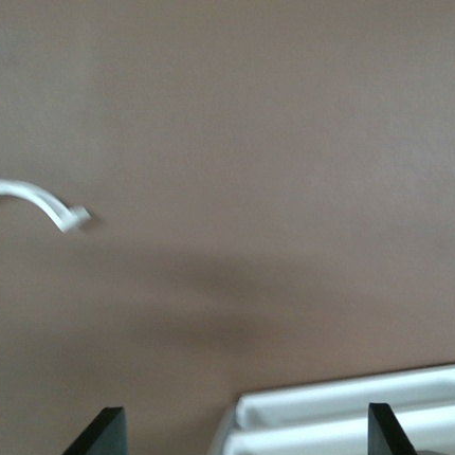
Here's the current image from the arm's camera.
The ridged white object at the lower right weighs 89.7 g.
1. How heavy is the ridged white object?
89.7 g
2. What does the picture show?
A plain brown surface with a curved white piece at the left edge, a ridged white object at the lower right, and two dark gripper tips at the bottom.
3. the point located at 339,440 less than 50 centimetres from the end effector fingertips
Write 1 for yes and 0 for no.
1
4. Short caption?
White objects on a brown surface
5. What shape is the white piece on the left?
Curved, like a hook
